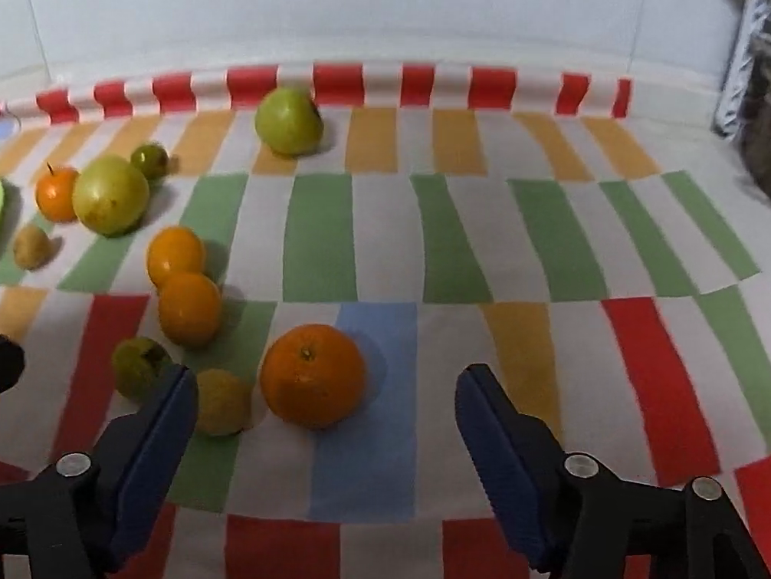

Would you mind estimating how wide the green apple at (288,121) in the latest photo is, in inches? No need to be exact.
roughly 2in
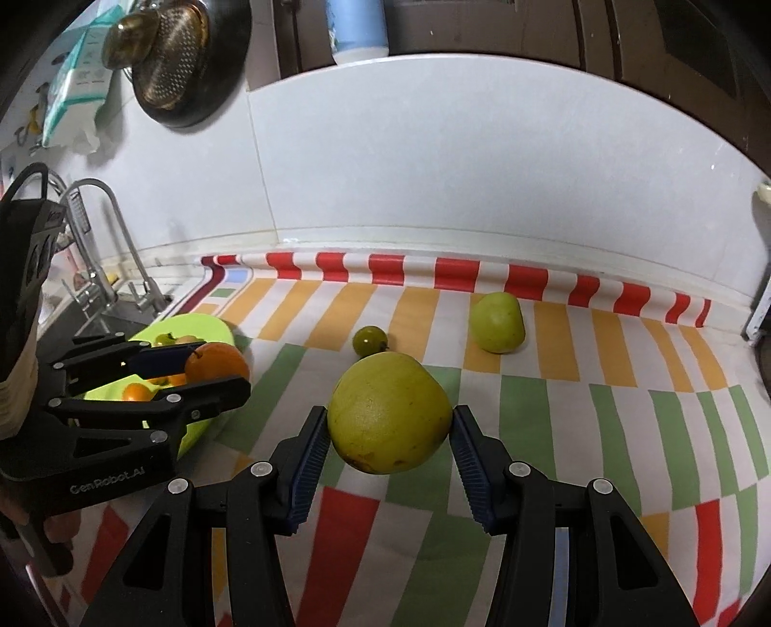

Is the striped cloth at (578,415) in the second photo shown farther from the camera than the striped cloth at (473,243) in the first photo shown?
no
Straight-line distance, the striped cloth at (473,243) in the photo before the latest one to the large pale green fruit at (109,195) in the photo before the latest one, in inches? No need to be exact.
roughly 8in
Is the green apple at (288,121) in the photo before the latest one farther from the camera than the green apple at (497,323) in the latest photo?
yes
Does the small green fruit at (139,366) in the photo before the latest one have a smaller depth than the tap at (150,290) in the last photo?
yes
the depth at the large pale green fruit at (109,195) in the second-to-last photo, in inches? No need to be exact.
roughly 10in
